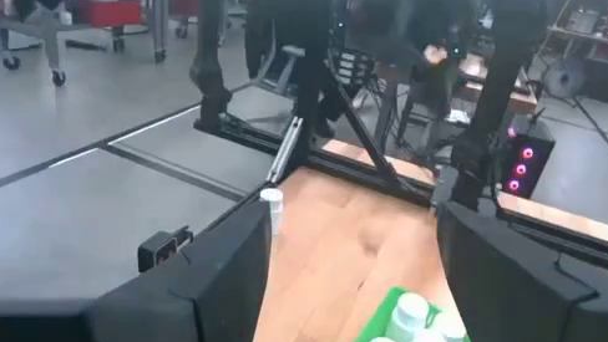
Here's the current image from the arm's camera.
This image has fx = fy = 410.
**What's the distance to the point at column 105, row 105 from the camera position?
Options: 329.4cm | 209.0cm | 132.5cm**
329.4cm

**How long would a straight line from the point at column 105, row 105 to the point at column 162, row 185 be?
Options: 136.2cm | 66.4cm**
136.2cm

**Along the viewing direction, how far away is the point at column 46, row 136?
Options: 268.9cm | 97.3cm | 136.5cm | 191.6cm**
268.9cm

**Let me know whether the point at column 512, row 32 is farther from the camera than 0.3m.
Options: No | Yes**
Yes

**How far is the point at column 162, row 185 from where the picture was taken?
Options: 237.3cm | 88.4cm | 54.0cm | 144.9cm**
237.3cm

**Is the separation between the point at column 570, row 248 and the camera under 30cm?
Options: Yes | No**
No

